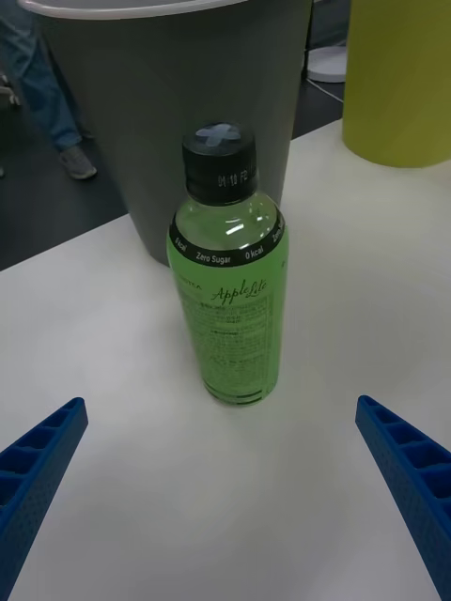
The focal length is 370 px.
From where this photo was taken, how far away is the gray bin near x=114, y=121 in inches? Roughly is fine. Tell me briefly.

Somewhere near 10 inches.

Find a plastic bottle. Give the pixel, then the depth in inches.

x=228, y=282, 7 inches

What is the depth value of point x=352, y=586 in inches? Roughly is fine. Tell me briefly.

Looks like 9 inches.

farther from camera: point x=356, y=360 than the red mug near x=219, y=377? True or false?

I don't see the red mug anywhere in the frame.

please estimate depth for the green bin near x=399, y=84
Measure in inches. Roughly is fine. Answer in a sentence.

It's 16 inches away.

